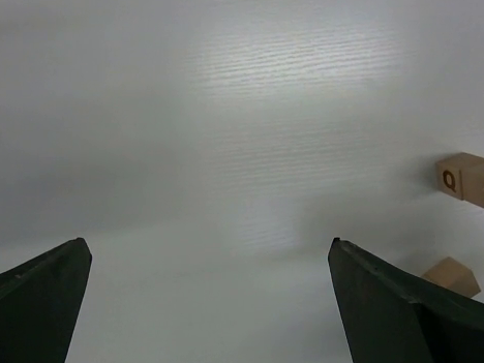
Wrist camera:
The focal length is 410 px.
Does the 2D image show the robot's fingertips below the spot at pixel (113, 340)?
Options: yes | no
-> no
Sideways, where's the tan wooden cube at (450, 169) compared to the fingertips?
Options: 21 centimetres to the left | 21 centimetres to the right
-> 21 centimetres to the right
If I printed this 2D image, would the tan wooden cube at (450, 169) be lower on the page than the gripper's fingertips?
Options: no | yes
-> no
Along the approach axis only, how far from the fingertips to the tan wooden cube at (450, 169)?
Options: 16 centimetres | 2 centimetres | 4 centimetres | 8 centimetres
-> 16 centimetres
